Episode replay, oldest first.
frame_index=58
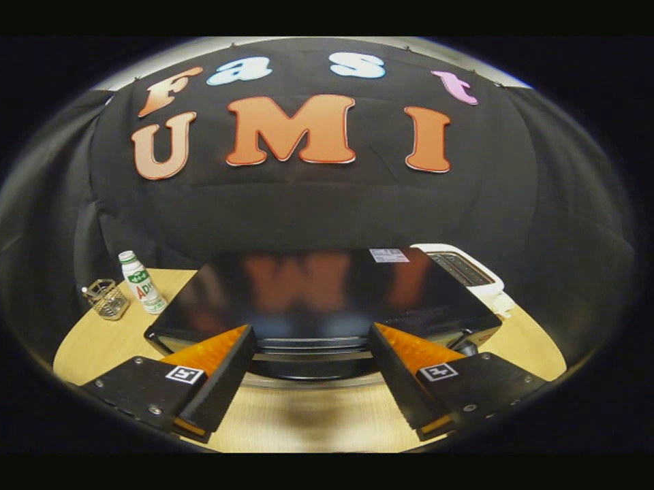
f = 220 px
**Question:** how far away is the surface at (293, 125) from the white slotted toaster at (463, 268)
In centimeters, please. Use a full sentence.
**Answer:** The 3D distance between the white slotted toaster at (463, 268) and the surface at (293, 125) comes to 58.0 cm.

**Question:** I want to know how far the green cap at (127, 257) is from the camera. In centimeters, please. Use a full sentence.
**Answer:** From where the picture was taken, the green cap at (127, 257) is about 35.0 cm away.

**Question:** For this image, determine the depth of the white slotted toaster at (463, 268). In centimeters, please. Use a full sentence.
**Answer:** The white slotted toaster at (463, 268) appears at a camera distance of 40.2 cm.

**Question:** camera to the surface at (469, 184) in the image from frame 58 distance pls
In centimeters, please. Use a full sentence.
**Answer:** The surface at (469, 184) in the image from frame 58 lies at roughly 62.9 cm from the camera.

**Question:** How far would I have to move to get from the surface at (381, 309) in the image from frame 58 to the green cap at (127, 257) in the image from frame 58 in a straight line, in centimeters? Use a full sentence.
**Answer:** A straight line from the surface at (381, 309) in the image from frame 58 to the green cap at (127, 257) in the image from frame 58 would be 52.5 cm long.

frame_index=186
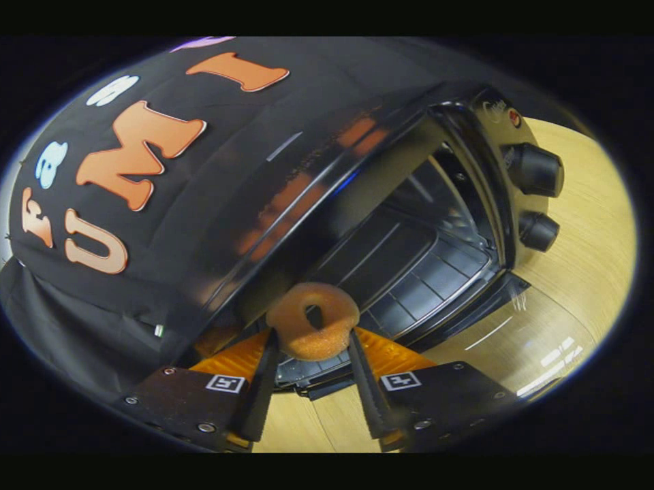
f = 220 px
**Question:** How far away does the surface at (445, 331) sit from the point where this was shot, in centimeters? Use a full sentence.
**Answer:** Along the camera's viewing axis, the surface at (445, 331) is 16.7 cm out.

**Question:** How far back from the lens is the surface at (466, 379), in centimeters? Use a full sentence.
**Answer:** In this image, the depth of the surface at (466, 379) is roughly 5.5 cm.

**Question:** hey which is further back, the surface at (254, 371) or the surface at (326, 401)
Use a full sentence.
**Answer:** Of the surface at (254, 371) and the surface at (326, 401), the more distant from the viewpoint is the surface at (326, 401).

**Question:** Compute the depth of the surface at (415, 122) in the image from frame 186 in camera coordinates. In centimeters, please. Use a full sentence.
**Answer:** Looking through the camera, the surface at (415, 122) in the image from frame 186 is about 7.3 cm away.

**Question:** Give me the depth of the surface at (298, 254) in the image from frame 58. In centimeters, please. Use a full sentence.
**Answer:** Along the camera's viewing axis, the surface at (298, 254) in the image from frame 58 is 32.0 cm out.

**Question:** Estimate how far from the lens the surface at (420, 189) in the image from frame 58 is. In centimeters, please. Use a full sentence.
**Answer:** The estimated depth of the surface at (420, 189) in the image from frame 58 from the camera is 63.5 cm.

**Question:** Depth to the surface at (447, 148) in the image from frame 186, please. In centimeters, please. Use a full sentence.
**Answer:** Measured from the camera, the surface at (447, 148) in the image from frame 186 is 8.6 cm away.

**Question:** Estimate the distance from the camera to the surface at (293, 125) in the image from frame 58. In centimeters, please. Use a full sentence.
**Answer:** Seen from the camera, the surface at (293, 125) in the image from frame 58 lies at a depth of 52.1 cm.

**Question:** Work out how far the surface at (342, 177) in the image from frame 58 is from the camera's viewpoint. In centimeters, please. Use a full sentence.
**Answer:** Looking through the camera, the surface at (342, 177) in the image from frame 58 is about 60.7 cm away.

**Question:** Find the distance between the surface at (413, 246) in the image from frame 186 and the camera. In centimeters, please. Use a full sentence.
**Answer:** In camera coordinates, the surface at (413, 246) in the image from frame 186 has a depth of 20.2 cm.

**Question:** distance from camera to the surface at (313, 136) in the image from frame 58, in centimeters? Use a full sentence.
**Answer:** The z-distance from the camera to the surface at (313, 136) in the image from frame 58 is 54.1 cm.

